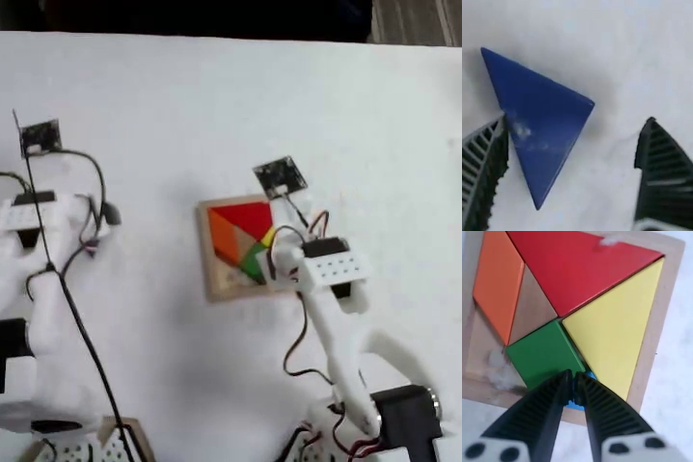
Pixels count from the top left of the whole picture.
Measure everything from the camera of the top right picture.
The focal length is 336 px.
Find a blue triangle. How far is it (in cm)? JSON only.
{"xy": [539, 115], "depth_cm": 12.0}
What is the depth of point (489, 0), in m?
0.121
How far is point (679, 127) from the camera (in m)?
0.132
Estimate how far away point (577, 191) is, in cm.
13.3
